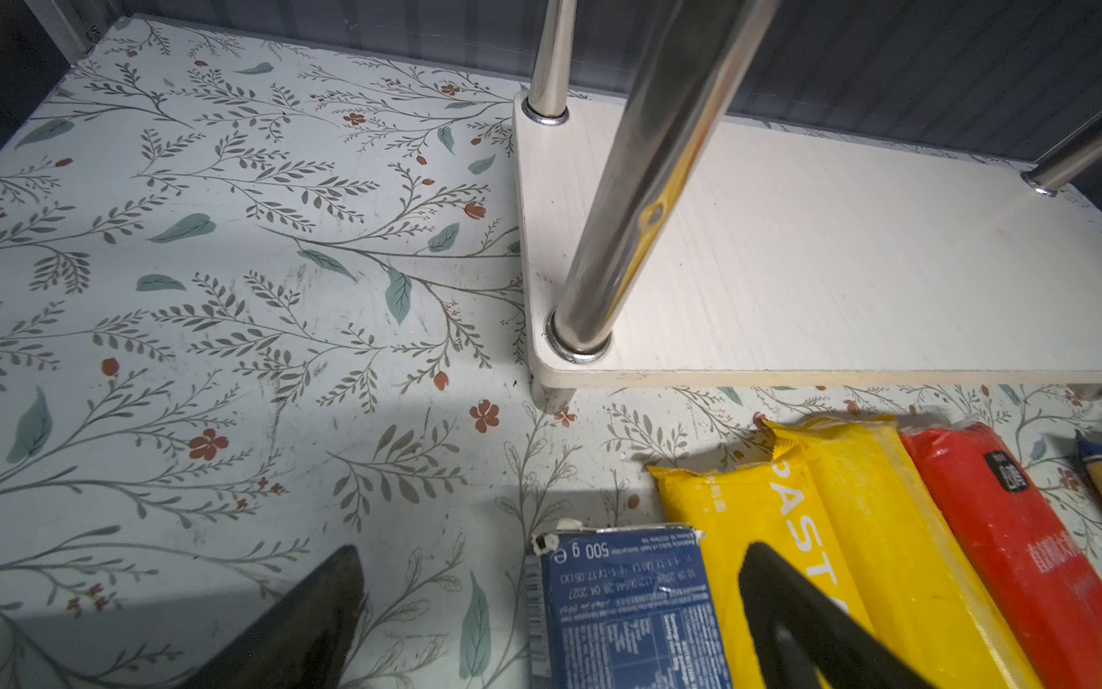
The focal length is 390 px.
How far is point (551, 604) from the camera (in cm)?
14.8
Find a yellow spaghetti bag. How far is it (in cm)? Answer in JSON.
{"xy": [939, 623], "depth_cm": 17.7}
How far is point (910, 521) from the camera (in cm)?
19.8
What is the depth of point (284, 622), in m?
0.07
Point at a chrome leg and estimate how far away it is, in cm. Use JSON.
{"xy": [698, 61], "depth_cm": 7.7}
